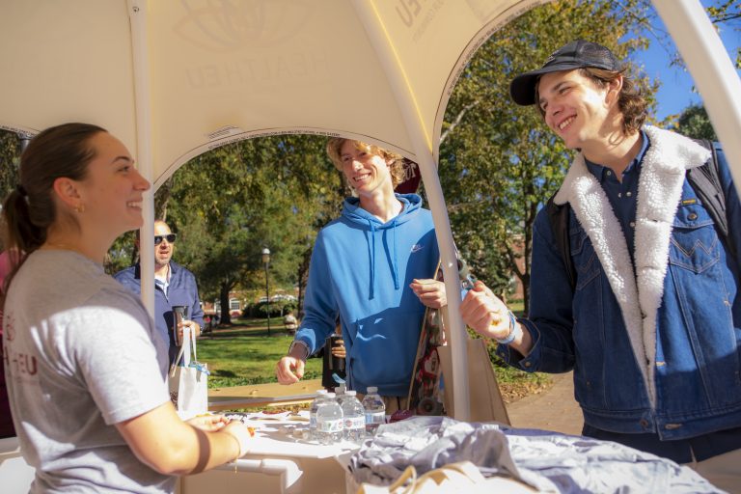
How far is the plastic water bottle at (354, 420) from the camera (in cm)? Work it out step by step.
Edges: (351, 390), (356, 443)
Actual size ≈ 22.9 cm
Apparent size = √((356 − 351)² + (443 − 390)²) = 53 px
Focal length ≈ 620 px
Depth = focal length × actual size / apparent size = 620 × 22.9 / 53 = 267.9 cm
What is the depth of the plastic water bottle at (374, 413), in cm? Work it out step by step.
Edges: (367, 387), (374, 434)
Actual size ≈ 21.6 cm
Apparent size = √((374 − 367)² + (434 − 387)²) = 48 px
Depth = focal length × actual size / apparent size = 620 × 21.6 / 48 = 279.0 cm
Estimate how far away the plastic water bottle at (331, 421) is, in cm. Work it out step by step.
Edges: (329, 393), (329, 444)
Actual size ≈ 21.9 cm
Apparent size = 444 − 393 = 51 px
Depth = focal length × actual size / apparent size = 620 × 21.9 / 51 = 266.2 cm
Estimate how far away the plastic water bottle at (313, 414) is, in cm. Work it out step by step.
Edges: (321, 389), (311, 439)
Actual size ≈ 22.8 cm
Apparent size = √((321 − 311)² + (439 − 389)²) = 51 px
Depth = focal length × actual size / apparent size = 620 × 22.8 / 51 = 277.2 cm
